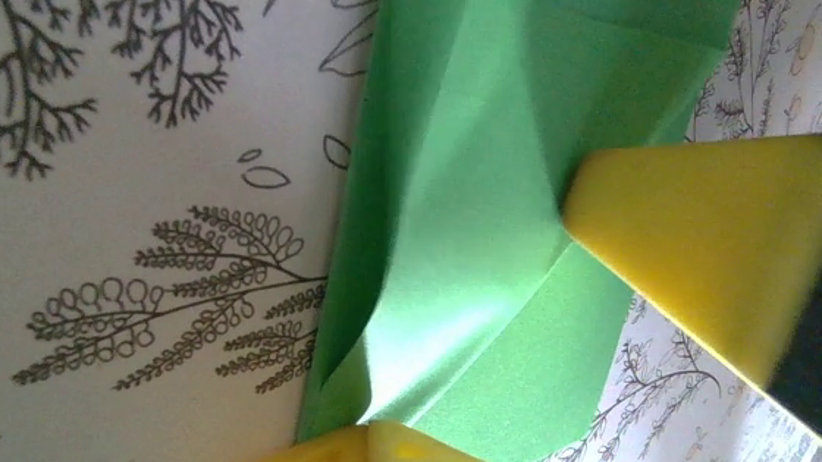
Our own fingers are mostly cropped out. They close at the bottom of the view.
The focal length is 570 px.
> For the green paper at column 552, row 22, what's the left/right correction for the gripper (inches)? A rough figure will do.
Right by 1 in.
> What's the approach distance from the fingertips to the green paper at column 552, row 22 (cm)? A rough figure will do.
~2 cm.
